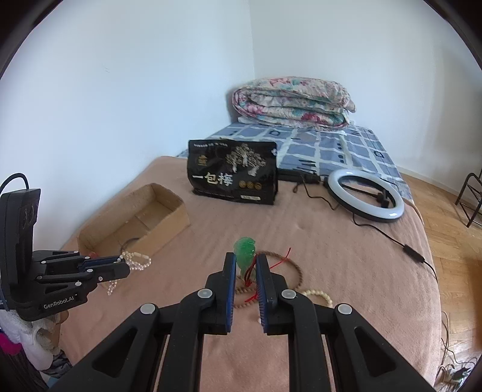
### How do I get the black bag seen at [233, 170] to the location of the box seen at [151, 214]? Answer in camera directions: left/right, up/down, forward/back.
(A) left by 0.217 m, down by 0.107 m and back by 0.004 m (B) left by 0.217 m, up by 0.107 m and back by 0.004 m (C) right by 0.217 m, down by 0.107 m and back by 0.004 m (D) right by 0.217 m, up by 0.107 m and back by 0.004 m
(A)

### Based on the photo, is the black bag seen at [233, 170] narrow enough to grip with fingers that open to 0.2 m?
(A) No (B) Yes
(B)

